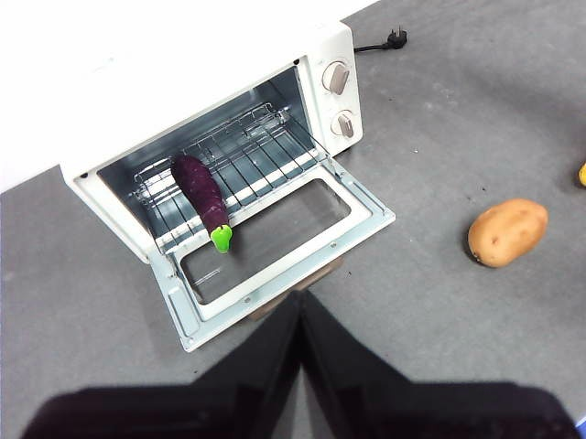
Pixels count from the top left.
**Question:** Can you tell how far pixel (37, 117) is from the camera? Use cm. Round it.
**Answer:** 72cm

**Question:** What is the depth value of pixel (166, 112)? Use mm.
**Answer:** 455mm

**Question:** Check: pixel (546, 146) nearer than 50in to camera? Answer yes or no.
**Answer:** yes

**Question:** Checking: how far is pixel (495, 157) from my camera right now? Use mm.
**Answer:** 586mm

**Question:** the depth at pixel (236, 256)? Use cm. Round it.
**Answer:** 58cm

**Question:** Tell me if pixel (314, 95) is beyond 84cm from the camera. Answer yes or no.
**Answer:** no

